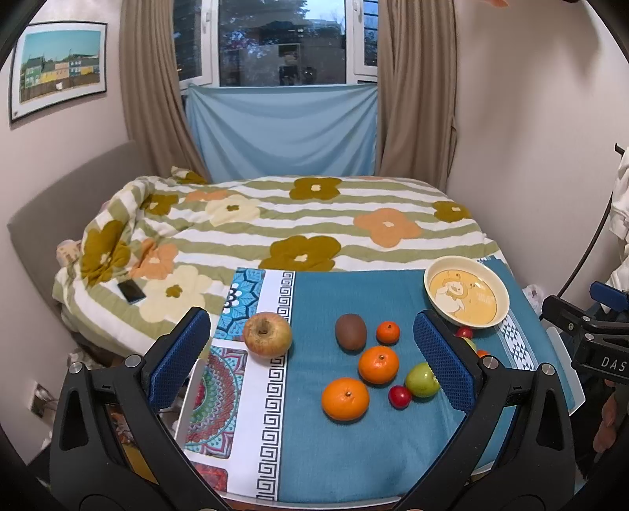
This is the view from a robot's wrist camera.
Taking depth into account, the surface at column 451, row 105 and the surface at column 469, row 381 are 1675 millimeters apart.
Of the surface at column 360, row 249 and the surface at column 378, row 144, the one farther from the camera is the surface at column 378, row 144.
From the viewpoint of this photo, the surface at column 427, row 47 is 1018 millimeters away.
The distance between the lens and the surface at column 451, row 105 is 1183 millimeters.
When the surface at column 491, row 83 and the surface at column 469, row 381 are compared by distance to the camera, the closer is the surface at column 469, row 381.
The direct distance between the surface at column 427, row 47 and the surface at column 360, row 249 works out to 1366 millimeters.
By my estimate, the surface at column 334, row 289 is 463 millimeters from the camera.
